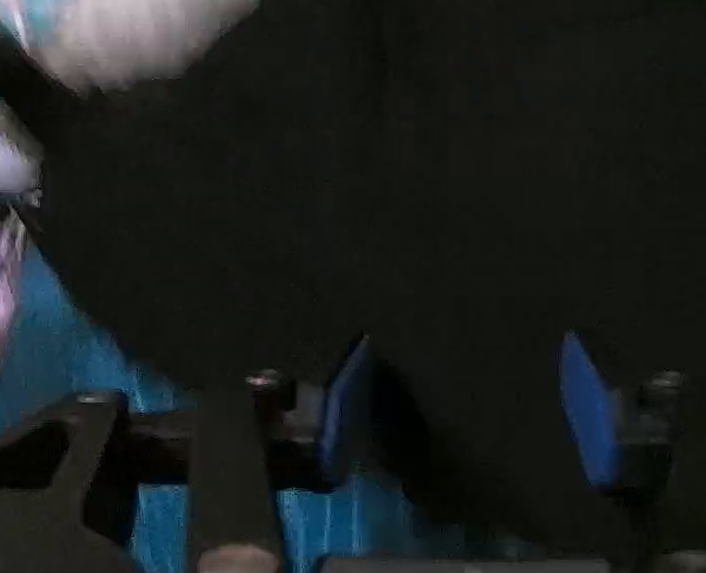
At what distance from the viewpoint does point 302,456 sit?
0.095 metres

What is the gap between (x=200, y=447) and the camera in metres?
0.085

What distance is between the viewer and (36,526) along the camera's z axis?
0.066 m

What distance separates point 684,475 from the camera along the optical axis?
72mm

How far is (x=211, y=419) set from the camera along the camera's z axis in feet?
0.299

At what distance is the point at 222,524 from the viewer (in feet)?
0.229

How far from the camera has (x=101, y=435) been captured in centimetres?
8.5

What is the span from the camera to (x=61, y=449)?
0.087 metres

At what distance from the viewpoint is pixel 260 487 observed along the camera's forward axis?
0.076 metres
